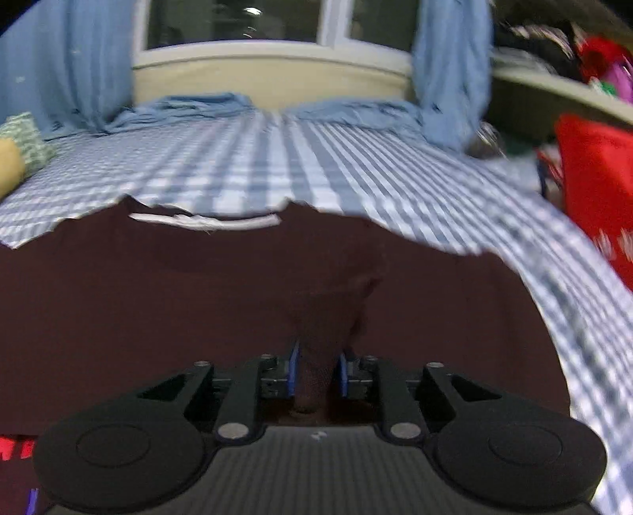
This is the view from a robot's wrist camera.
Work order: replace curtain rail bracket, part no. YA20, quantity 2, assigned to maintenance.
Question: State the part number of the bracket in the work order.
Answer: YA20

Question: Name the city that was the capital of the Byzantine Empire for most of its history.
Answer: Constantinople

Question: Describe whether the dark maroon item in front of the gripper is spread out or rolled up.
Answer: It is spread out.

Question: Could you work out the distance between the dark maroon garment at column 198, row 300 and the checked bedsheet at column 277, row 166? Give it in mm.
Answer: 351 millimeters

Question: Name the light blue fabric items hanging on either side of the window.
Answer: curtains

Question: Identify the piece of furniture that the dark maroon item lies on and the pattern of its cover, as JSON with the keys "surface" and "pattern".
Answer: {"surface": "bed", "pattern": "blue and white checks"}

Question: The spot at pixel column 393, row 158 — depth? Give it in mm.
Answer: 623 millimeters

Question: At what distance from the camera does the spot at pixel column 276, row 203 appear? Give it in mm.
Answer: 362 millimeters

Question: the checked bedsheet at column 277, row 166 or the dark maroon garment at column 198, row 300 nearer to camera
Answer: the dark maroon garment

